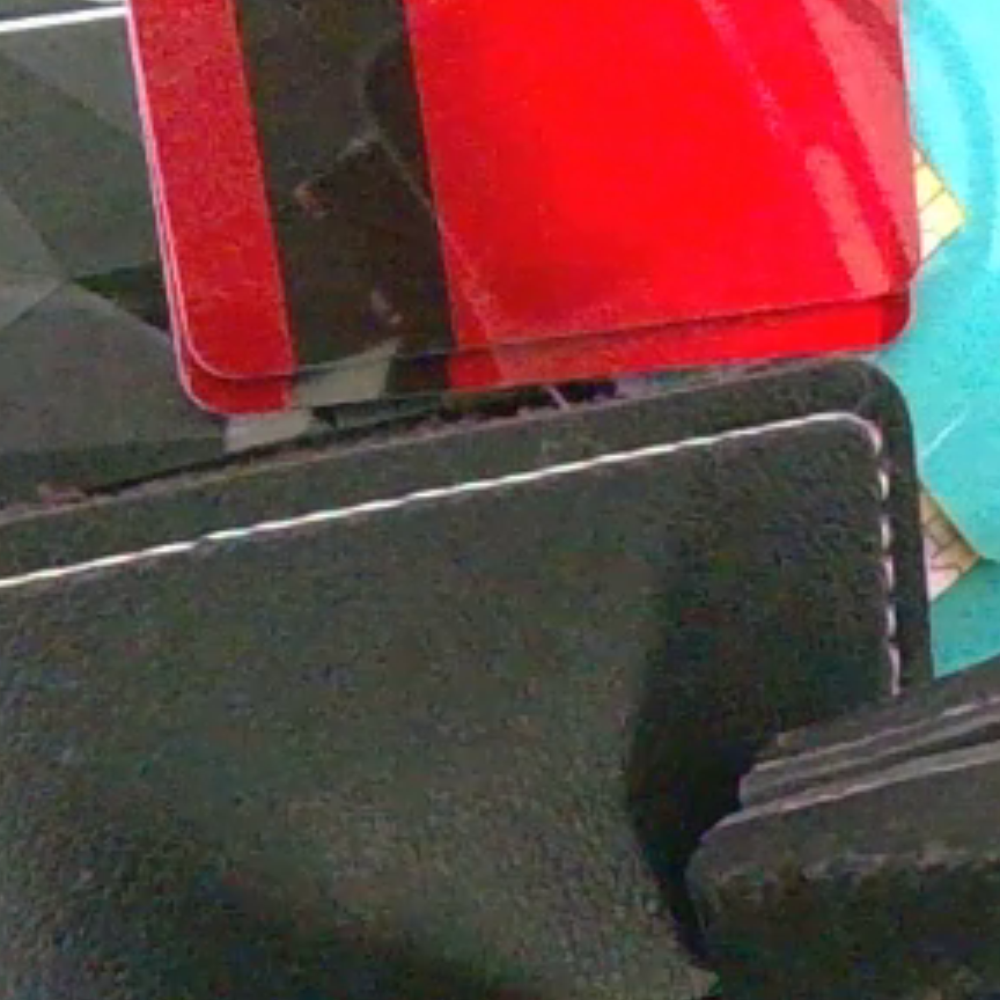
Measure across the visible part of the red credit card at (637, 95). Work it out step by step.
Actual span ≈ 5.4 cm
Opposite edges: (152, 130), (900, 77)
Span in pixels = √((900 − 152)² + (130 − 77)²) = 750 px
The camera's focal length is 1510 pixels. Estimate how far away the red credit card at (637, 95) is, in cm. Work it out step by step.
Distance from the camera = focal length × actual span / span in pixels = 1510 × 5.4 / 750 = 10.9 cm
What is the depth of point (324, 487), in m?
0.086
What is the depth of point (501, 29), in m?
0.099
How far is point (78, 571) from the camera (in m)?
0.080
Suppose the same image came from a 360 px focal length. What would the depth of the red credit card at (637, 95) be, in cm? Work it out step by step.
Distance from the camera = focal length × actual span / span in pixels = 360 × 5.4 / 750 = 2.6 cm
